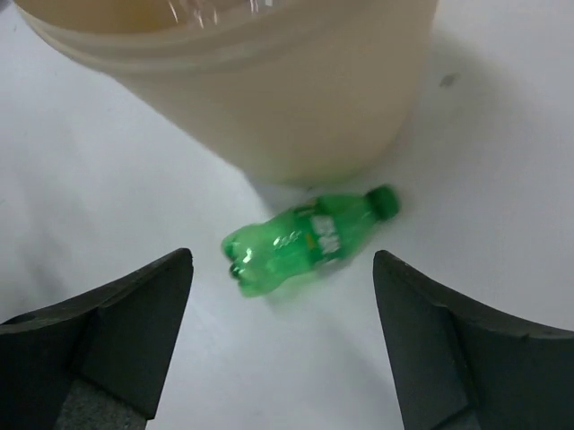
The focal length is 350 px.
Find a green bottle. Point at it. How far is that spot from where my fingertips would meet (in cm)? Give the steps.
Where the fingertips would meet: at (281, 257), depth: about 14.9 cm
Green bottle: at (316, 233), depth: about 28.2 cm
Forward = object depth - fingertip depth = 28.2 - 14.9 = 13.3 cm
Right of the fingertips: about 2.3 cm
Down from the fingertips: about -0.2 cm
Distance = sqrt(forward^2 + right^2 + down^2) = sqrt(13.3^2 + 2.3^2 + (-0.2)^2) = 13.5 cm
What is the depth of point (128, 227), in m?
0.39
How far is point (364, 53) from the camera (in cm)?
16.4
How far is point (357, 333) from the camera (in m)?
0.31
